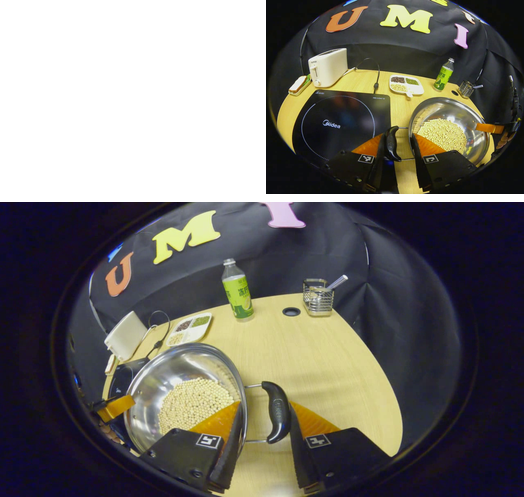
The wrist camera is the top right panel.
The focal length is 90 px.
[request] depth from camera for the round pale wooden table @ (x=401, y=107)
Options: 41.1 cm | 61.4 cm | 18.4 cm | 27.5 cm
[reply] 27.5 cm
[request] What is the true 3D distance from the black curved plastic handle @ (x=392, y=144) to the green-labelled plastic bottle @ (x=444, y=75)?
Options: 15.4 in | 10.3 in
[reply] 15.4 in
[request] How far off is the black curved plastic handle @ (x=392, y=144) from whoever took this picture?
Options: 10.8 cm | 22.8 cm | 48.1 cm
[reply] 10.8 cm
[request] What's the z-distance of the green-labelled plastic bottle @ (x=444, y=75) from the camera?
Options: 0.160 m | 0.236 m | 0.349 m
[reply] 0.349 m
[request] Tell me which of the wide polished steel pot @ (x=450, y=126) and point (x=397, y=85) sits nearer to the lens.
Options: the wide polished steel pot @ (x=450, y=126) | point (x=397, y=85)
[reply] the wide polished steel pot @ (x=450, y=126)
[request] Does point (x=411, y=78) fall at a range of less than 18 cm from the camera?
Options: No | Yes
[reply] No
